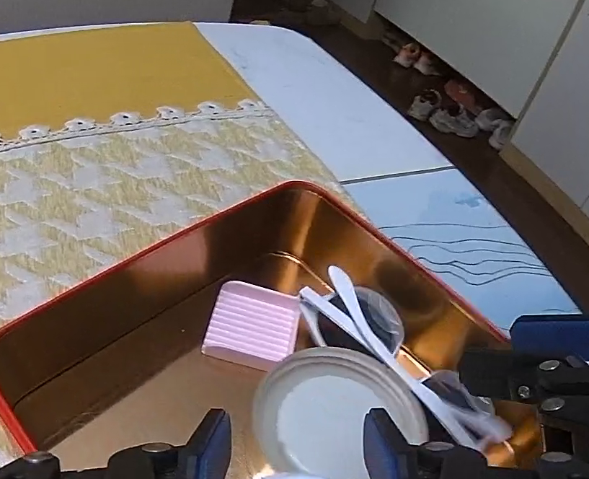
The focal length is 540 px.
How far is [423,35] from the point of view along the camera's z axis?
229.7cm

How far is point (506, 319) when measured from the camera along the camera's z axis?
335 millimetres

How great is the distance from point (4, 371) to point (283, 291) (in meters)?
0.156

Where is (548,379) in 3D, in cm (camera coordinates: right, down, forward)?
(7.8, 4.1, 14.8)

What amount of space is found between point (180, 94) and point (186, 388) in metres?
0.268

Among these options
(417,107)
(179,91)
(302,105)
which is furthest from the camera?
(417,107)

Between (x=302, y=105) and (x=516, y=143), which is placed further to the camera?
(x=516, y=143)

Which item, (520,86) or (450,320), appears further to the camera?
(520,86)

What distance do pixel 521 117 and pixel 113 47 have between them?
186.2 centimetres

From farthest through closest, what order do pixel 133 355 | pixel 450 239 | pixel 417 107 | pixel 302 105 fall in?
pixel 417 107, pixel 302 105, pixel 450 239, pixel 133 355

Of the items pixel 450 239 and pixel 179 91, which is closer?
pixel 450 239

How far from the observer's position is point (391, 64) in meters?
2.491

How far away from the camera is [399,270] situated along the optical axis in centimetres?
25.9

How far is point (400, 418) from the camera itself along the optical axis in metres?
0.223

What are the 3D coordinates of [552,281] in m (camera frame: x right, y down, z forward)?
(0.197, 0.029, 0.378)

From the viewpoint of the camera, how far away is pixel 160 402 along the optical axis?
227 millimetres

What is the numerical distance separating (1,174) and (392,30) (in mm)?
2568

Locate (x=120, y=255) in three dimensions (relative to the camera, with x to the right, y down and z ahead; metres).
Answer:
(-0.097, 0.008, 0.290)

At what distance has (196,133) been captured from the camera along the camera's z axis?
0.389m

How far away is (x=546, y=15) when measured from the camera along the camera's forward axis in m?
1.741

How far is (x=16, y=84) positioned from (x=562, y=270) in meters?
1.700

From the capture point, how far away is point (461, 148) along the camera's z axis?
2.042m

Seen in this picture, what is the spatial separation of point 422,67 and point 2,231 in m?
2.416
